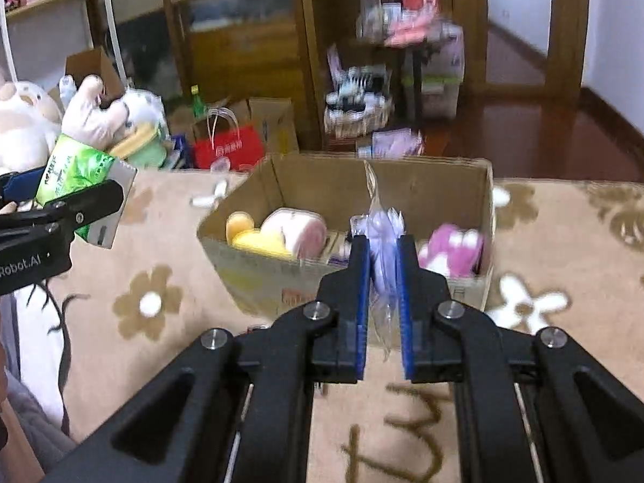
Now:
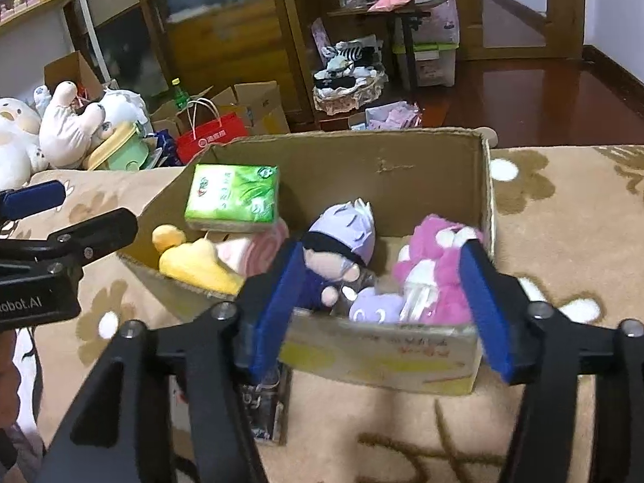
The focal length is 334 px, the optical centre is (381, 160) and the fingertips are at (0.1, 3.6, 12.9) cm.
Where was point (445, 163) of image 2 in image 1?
[458, 187]
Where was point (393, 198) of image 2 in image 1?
[416, 210]
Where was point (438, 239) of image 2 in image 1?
[450, 241]
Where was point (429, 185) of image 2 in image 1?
[445, 202]
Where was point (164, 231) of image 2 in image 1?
[237, 218]
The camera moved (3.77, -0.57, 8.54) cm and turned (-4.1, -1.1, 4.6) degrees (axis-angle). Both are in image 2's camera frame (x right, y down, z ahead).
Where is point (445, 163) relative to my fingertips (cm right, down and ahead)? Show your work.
In image 1: (458, 187)
Lens distortion: too large to triangulate
Depth ≈ 23.8 cm
Right of the camera = (x - centre x) × depth / focal length = (445 - 381) × 23.8 / 334 = 4.6 cm
Down from the camera = (y - centre y) × depth / focal length = (163 - 160) × 23.8 / 334 = 0.2 cm
From the fingertips = (right, down, depth) - fingertips = (4.6, 0.2, 23.8) - (0.1, 3.6, 12.9) = (4.5, -3.4, 10.9) cm
Would the fingertips close on that exact spot? no
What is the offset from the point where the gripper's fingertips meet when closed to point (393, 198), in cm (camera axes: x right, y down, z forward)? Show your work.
In image 1: (416, 210)
Lens distortion: small
Corrected for the turn = (416, 210) rotated by (4.1, 1.1, -4.6) degrees = (425, 183)
Disparity in x = 425 - 393 = 32 px
Pixels from centre = 425 - 381 = 44 px
Depth = (focal length × move right - pixels from centre × move ahead) / disparity = (334 × 3.77 - 44 × 8.54) / 32 = (1259.18 - 375.76) / 32 = 883.42 / 32 = 27.6 cm
Right of the camera = (x - centre x) × depth / focal length = (393 - 381) × 27.6 / 334 = 1.0 cm
Down from the camera = (y - centre y) × depth / focal length = (198 - 160) × 27.6 / 334 = 3.1 cm
From the fingertips = (right, down, depth) - fingertips = (1.0, 3.1, 27.6) - (0.1, 3.6, 12.9) = (0.9, -0.5, 14.7) cm
Would the fingertips close on that exact spot? no
